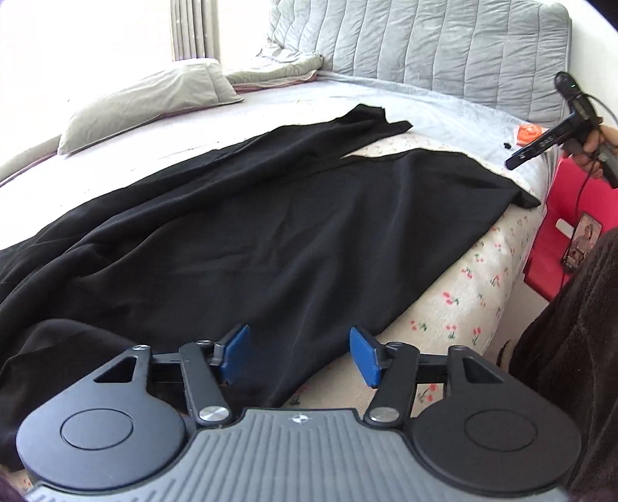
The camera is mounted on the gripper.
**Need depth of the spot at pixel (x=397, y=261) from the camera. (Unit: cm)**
Close to 24.0 cm.

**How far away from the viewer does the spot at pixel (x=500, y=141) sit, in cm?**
Maybe 60.3 cm.

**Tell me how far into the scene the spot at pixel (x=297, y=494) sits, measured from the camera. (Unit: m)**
I'd estimate 0.038 m.

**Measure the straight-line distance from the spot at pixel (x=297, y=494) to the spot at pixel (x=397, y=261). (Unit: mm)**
About 223 mm apart.

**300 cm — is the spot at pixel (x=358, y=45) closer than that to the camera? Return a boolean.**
True

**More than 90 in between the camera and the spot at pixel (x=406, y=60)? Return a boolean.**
False

